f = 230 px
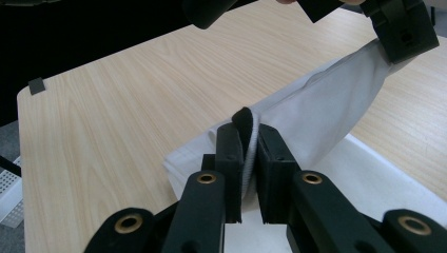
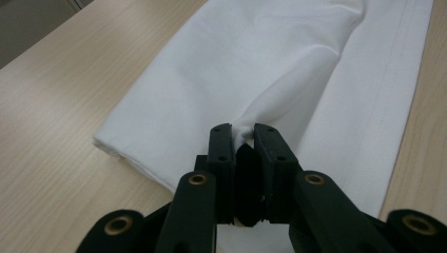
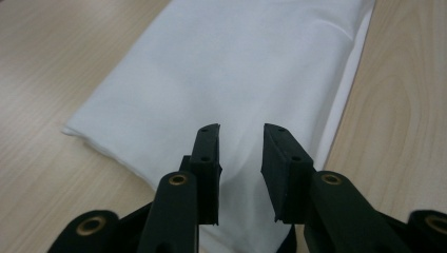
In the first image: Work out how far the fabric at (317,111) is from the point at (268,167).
5.8cm.

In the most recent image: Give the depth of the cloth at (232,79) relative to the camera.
17.4cm.

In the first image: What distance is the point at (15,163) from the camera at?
102.1cm.

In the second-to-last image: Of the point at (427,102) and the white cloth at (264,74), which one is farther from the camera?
The white cloth at (264,74).

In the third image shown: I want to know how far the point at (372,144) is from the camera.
13.4cm.

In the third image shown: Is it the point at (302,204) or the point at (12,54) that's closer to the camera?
The point at (302,204).

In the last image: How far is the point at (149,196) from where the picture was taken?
13.8cm.

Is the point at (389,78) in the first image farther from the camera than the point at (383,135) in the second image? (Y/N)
Y.

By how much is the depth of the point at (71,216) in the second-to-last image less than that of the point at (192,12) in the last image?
5.2cm.

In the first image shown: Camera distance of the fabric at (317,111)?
11.8cm.

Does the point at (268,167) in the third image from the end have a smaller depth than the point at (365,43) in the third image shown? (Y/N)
Y.

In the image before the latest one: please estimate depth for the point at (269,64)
20.2cm.

